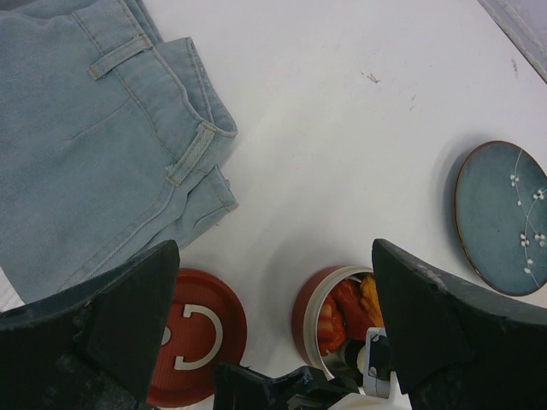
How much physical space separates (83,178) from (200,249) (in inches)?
4.64

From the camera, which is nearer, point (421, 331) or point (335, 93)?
point (421, 331)

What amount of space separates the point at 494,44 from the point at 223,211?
0.521 meters

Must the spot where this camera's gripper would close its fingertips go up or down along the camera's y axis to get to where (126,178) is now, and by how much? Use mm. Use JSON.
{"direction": "up", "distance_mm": 41}

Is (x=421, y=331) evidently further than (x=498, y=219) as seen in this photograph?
No

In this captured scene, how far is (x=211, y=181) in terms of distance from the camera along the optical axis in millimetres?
283

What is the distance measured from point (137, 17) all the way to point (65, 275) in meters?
0.232

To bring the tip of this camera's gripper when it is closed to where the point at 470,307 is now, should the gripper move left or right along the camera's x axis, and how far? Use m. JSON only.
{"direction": "right", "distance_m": 0.046}

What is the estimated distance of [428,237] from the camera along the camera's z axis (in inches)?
16.72

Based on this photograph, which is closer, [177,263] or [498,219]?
[177,263]

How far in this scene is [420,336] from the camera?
3.85 inches

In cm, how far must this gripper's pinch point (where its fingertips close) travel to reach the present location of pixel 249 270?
19.3

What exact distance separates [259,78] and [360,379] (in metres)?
0.327

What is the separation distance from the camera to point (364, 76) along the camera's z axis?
42.2 centimetres

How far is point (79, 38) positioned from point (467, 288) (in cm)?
32.9

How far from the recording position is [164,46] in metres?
0.297

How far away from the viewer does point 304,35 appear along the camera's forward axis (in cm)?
39.7

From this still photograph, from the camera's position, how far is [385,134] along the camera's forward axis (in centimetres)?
42.1

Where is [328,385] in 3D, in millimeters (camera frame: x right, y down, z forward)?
(32, 117, 214)

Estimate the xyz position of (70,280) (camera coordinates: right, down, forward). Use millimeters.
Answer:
(-157, 58, 249)

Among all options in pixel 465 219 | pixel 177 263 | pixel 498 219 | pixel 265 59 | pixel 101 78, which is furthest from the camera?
pixel 498 219

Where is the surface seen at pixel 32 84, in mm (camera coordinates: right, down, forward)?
(-198, -96, 264)

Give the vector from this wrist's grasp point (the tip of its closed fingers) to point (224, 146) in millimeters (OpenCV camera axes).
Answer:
(-41, -65, 117)

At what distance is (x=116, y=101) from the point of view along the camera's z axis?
0.934 feet

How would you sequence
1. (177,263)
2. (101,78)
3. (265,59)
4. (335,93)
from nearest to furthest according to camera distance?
(177,263), (101,78), (265,59), (335,93)

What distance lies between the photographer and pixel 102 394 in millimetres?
85

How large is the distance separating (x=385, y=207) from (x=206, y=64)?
262mm
